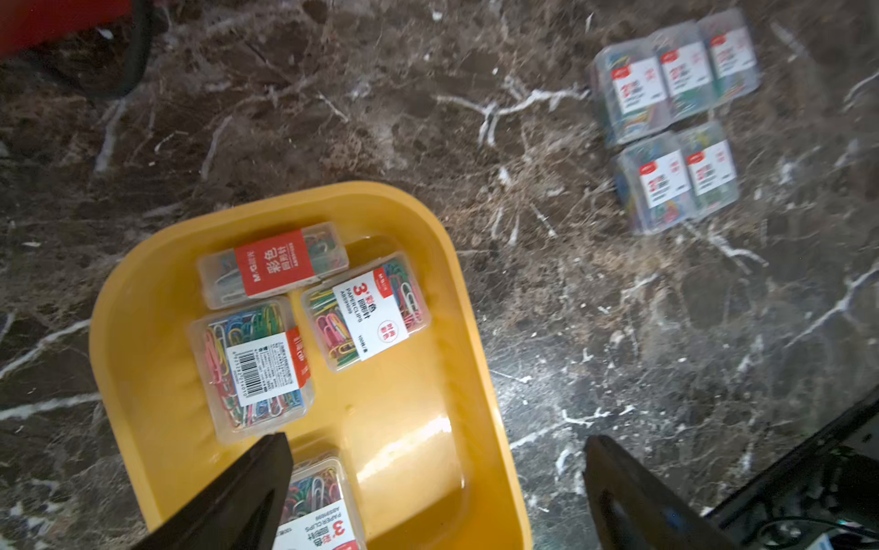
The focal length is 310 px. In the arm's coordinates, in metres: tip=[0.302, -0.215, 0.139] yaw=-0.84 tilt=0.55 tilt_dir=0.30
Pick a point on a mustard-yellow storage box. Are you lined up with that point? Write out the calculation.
Mustard-yellow storage box: pixel (404, 394)
Where the gripper would land: (391, 356)
Error right in the picture ≈ 0.009 m
Error up in the picture ≈ -0.026 m
Picture right, in the arm's axes = (cos(yaw), sin(yaw)) = (cos(-0.84), sin(-0.84)) = (0.667, -0.745)
Picture up, in the arm's axes = (-sin(yaw), cos(yaw)) = (0.745, 0.667)
Move = error right × picture right + error up × picture up = 0.009 × (0.667, -0.745) + (-0.026) × (0.745, 0.667) = (-0.013, -0.024) m
New position = tip + move = (0.302, -0.215) + (-0.013, -0.024) = (0.289, -0.239) m
Distance to move = √((-0.013)² + (-0.024)²) = 0.027 m
Lined up (within 0.02 m)? 0.027 ≥ 0.02, so no
